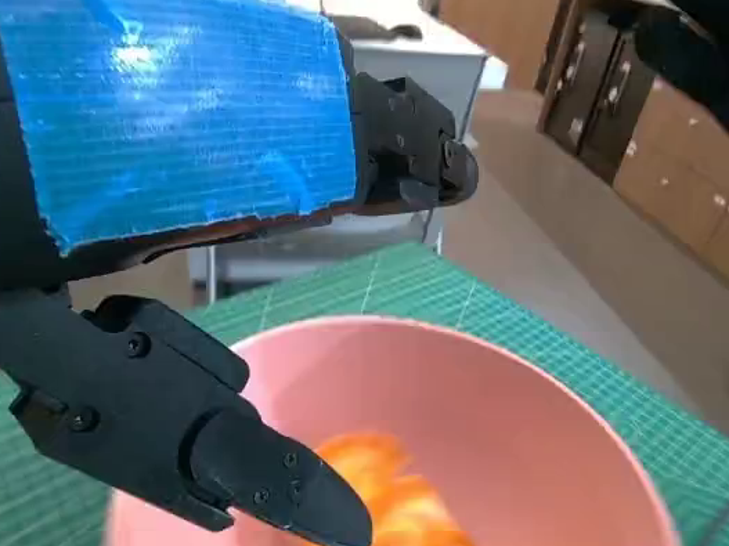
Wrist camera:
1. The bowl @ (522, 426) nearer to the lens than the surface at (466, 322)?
yes
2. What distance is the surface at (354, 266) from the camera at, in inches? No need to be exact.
20in
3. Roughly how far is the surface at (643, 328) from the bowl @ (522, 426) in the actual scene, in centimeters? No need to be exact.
165cm
